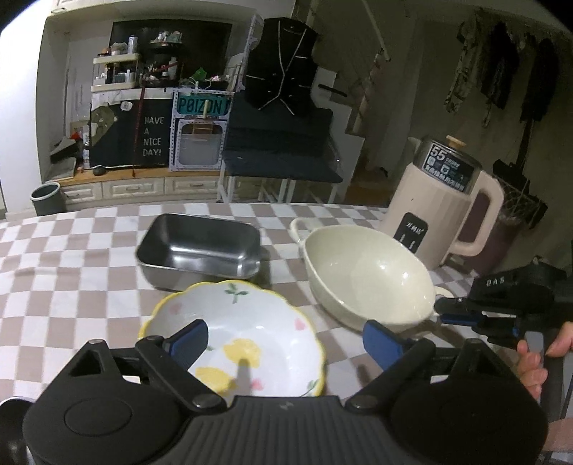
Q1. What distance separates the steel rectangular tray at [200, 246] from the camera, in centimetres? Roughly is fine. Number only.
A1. 33

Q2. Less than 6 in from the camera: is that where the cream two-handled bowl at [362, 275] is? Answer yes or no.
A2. No.

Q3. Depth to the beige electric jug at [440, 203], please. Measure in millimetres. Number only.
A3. 359

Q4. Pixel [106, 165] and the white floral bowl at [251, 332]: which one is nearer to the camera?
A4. white floral bowl at [251, 332]

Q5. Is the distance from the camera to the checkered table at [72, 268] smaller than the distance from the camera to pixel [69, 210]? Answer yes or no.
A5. Yes.

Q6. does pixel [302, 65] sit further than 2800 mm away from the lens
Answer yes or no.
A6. No.

